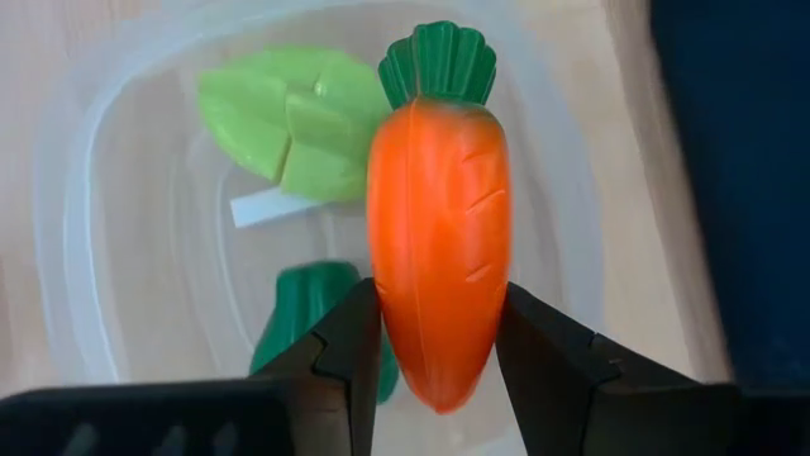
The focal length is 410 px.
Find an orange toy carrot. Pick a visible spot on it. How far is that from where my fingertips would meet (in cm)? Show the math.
Where the fingertips would meet: pixel (446, 303), depth ≈ 11.0 cm
Orange toy carrot: pixel (439, 209), depth ≈ 9.1 cm
Forward = object depth − fingertip depth = 9.1 − 11.0 = -1.9 cm
Right of the fingertips ≈ -0.3 cm
Down from the fingertips ≈ -2.4 cm
Straight-line distance = √(forward² + right² + down²) = √((-1.9)² + (-0.3)² + (-2.4)²) = 3.1 cm
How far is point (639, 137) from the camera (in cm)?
16.8
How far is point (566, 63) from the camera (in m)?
0.172
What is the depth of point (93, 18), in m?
0.187
